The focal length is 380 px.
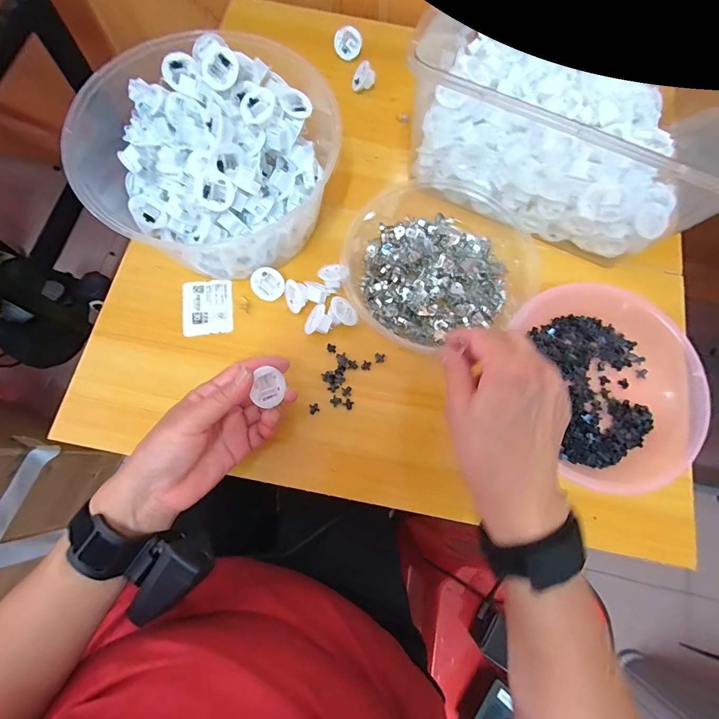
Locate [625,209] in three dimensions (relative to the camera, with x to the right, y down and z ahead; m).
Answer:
(0.242, -0.136, 0.342)

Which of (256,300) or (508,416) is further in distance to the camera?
(256,300)

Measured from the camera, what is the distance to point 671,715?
0.630 metres

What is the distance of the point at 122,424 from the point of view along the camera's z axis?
35.8 centimetres

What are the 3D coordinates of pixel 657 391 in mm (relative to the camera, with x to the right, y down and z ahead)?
(292, 32, 368)

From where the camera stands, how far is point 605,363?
15.03 inches

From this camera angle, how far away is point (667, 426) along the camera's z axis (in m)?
0.353

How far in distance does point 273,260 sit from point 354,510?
281 mm

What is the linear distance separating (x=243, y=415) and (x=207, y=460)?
0.046 m

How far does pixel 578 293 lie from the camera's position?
0.369m

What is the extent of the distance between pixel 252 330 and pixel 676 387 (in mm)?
415

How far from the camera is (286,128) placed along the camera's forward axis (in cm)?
34.9

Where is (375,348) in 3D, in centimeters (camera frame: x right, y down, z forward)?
(1.5, -1.1, 37.3)

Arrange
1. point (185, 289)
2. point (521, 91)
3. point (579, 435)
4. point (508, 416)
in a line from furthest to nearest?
1. point (521, 91)
2. point (185, 289)
3. point (579, 435)
4. point (508, 416)

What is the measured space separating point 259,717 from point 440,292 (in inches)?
13.99

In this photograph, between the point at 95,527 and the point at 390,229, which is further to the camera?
the point at 390,229

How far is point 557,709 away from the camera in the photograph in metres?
0.212

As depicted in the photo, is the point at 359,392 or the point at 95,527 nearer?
the point at 95,527

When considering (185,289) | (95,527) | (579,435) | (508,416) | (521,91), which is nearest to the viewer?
(508,416)

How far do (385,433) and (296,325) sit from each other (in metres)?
0.138

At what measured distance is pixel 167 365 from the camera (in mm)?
364

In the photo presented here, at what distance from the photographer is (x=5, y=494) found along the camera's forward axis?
55.8 centimetres

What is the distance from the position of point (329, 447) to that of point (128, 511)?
164mm
